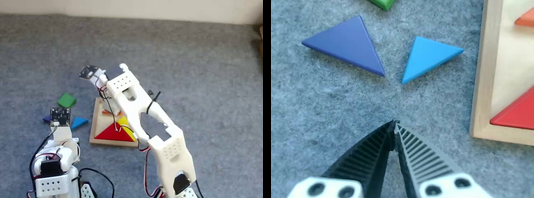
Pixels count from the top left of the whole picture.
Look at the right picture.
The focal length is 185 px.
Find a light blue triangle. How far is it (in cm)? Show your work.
Position in the image: (427, 55)
Edge pixels: (417, 36), (433, 68)
Size in the image = √((433 - 417)² + (68 - 36)²) = 36 px
Actual size ≈ 2.4 cm
Distance = focal length · actual size / size in the image = 185 · 2.4 / 36 = 12.3 cm
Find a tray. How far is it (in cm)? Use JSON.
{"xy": [480, 82], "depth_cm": 12.3}
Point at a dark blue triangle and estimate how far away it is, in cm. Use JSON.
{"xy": [347, 43], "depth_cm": 13.0}
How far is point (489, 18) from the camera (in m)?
0.128
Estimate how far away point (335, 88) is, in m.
0.138
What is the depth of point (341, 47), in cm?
13.0
